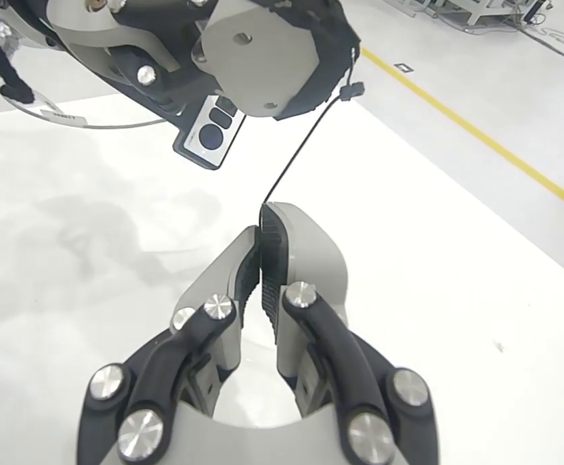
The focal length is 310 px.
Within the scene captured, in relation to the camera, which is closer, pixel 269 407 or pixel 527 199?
pixel 269 407

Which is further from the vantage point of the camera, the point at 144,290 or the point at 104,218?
the point at 104,218

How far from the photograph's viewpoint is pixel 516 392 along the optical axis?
0.998 ft

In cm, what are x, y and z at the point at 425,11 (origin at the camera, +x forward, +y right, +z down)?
(318.0, 146.4, -229.9)

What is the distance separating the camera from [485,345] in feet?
1.07

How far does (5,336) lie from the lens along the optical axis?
21.7 centimetres

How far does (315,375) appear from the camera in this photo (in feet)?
0.26

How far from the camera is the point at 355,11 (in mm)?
2854

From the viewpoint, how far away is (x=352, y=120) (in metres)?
0.52

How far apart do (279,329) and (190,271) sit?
213 mm

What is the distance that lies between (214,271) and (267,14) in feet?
0.26

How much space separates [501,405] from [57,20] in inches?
16.28

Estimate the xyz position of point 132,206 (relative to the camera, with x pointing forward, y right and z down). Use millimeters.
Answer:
(310, -162, -28)

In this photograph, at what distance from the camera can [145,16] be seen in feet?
0.32

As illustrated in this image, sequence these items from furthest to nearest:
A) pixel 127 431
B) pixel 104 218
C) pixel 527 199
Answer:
1. pixel 527 199
2. pixel 104 218
3. pixel 127 431

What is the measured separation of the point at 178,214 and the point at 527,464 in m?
0.38

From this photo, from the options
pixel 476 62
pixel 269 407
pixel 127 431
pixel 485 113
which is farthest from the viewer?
pixel 476 62

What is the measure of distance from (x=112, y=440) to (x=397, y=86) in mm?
2490

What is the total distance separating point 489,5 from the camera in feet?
10.05

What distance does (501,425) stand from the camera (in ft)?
0.93

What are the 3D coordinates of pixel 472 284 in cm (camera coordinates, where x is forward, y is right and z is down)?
(36.8, 21.6, 5.9)

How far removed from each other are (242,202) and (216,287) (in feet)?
0.87

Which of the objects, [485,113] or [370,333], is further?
[485,113]
